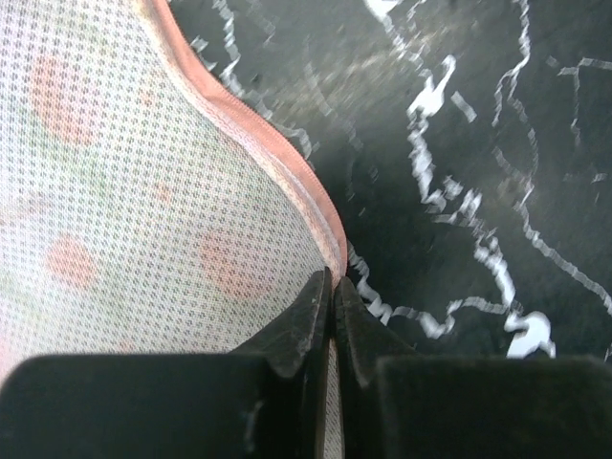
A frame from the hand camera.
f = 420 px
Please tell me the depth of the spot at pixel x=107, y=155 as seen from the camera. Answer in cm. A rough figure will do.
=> 15 cm
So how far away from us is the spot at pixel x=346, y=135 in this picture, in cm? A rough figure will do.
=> 14 cm
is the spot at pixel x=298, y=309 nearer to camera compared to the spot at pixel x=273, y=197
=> Yes
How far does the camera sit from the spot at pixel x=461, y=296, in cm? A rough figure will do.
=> 15 cm
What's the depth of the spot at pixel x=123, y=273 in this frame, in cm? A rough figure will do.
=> 15 cm
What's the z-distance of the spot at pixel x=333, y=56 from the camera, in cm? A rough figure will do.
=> 14 cm
